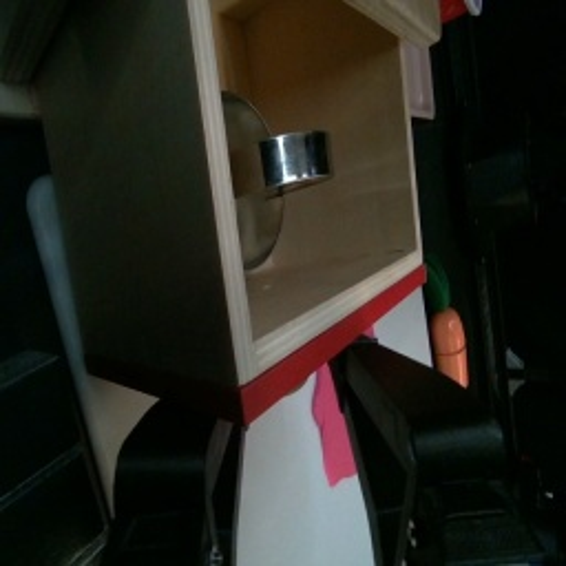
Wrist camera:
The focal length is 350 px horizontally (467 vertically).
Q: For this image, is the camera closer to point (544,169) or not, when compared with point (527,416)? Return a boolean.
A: true
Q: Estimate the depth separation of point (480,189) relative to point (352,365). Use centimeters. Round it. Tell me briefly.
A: 31 centimeters farther.
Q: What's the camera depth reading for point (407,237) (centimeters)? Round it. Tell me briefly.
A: 11 centimeters.
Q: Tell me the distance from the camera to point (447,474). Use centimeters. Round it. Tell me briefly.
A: About 7 centimeters.
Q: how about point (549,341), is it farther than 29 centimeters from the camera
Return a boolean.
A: true
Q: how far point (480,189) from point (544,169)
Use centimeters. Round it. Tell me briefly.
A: Looks like 8 centimeters.
